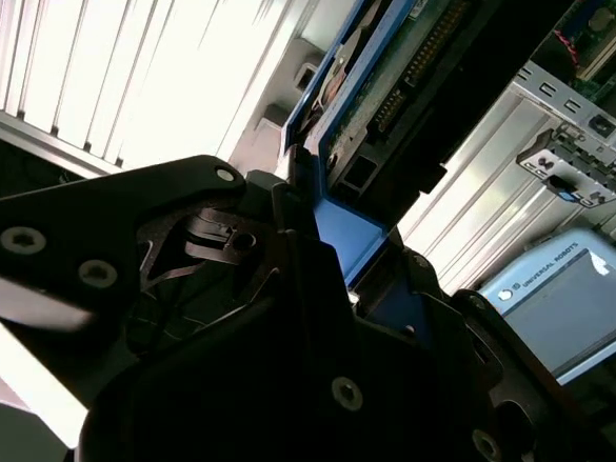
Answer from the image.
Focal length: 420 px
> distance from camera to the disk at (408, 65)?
4.7 in
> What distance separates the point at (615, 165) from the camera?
13.8 in
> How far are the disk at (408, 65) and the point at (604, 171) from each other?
12.7 in
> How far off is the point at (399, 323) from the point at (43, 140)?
20.6 in
